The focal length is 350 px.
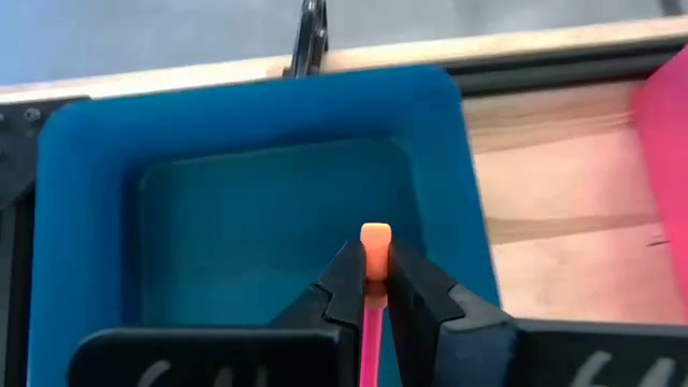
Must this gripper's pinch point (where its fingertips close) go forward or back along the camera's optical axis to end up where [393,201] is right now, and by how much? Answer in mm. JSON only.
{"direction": "forward", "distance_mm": 104}

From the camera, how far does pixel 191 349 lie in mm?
35

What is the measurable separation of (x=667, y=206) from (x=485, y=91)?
129 millimetres

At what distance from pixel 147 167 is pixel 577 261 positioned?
0.27 metres

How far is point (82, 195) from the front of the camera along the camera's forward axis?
171mm

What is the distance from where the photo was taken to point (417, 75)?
16.3 cm

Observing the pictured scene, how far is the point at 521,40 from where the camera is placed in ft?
0.73

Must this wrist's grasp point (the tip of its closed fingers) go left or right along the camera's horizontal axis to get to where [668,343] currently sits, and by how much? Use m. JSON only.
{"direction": "right", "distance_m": 0.024}

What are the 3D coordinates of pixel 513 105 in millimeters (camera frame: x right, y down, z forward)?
(110, -60, 228)

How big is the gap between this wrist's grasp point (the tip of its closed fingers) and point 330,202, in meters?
0.11

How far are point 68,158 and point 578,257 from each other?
0.926ft

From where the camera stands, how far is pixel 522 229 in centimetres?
21.2

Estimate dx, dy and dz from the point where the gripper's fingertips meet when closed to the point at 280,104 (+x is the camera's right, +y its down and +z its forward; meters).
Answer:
(-0.045, -0.067, 0.073)

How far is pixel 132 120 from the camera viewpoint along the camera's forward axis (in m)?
0.17

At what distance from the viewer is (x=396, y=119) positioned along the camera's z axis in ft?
0.66

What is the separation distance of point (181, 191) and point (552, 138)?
0.24 metres

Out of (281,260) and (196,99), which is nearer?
(196,99)

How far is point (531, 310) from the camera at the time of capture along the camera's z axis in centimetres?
20.3

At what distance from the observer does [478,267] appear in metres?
0.15

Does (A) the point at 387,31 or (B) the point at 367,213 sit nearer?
(B) the point at 367,213

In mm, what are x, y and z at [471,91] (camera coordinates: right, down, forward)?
(81, -68, 225)

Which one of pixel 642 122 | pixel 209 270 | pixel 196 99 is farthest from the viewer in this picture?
pixel 642 122

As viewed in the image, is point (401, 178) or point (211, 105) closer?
point (211, 105)

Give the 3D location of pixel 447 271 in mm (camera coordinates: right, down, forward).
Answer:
(55, 41, 189)

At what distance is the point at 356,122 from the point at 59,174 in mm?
148

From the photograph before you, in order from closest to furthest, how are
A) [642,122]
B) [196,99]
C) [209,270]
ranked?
[196,99]
[209,270]
[642,122]

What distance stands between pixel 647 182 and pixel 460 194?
14.8 cm
